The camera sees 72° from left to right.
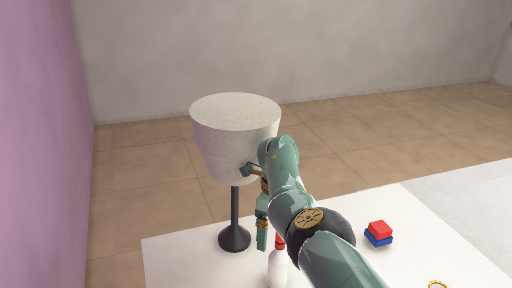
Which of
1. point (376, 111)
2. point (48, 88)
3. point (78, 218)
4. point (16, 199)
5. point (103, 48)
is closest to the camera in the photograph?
point (16, 199)

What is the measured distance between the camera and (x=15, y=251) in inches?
38.18

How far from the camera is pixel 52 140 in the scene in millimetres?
1587

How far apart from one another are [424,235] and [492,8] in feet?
14.550

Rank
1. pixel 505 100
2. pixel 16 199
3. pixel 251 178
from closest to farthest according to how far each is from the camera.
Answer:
pixel 251 178 < pixel 16 199 < pixel 505 100

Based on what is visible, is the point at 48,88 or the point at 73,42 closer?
the point at 48,88

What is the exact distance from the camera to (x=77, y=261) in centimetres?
172.4

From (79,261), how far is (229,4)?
2.436m

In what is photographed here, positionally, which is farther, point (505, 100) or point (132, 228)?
point (505, 100)

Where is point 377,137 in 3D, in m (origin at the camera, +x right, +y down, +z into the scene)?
(1.147, -0.061, 3.321)

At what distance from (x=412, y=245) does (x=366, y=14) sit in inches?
127.57

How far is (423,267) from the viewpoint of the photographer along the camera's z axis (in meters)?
0.994

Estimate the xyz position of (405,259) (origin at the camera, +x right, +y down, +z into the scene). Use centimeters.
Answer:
(43.2, 33.4, 101.7)

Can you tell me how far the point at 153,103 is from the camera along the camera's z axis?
3.405 m

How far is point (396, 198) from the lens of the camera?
126.3cm

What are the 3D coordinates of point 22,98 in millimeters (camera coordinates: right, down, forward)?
(-823, -160, 1240)

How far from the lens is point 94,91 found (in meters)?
3.161

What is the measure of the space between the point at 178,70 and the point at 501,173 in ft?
8.706

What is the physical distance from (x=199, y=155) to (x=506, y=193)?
208.6 cm

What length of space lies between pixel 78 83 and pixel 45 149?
1423 mm

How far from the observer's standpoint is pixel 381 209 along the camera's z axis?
120.7cm

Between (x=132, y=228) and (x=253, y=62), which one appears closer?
(x=132, y=228)

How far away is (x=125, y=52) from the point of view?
3093mm
